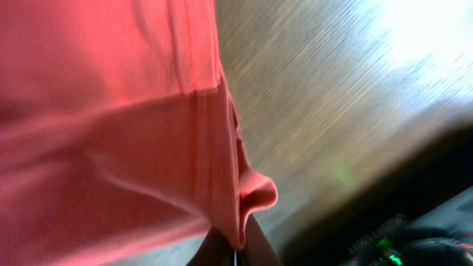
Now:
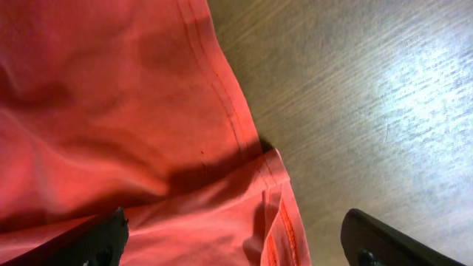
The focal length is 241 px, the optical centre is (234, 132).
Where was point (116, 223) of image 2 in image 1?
on the gripper
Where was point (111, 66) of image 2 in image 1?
out of view
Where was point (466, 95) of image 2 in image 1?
out of view
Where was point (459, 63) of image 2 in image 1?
out of view
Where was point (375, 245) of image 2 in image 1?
on the gripper
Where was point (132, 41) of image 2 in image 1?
out of view
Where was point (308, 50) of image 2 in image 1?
out of view
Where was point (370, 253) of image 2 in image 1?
on the gripper
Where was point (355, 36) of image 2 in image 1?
out of view
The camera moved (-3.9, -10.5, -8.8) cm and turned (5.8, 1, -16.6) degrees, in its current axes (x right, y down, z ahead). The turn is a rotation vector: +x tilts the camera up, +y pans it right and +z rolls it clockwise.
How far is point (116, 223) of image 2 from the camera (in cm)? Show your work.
In image 1: it moves with the camera, so can't triangulate
Depth by eye ≈ 8.7 cm
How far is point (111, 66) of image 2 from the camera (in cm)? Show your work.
In image 1: out of view, so can't triangulate
Depth by eye ≈ 14.7 cm
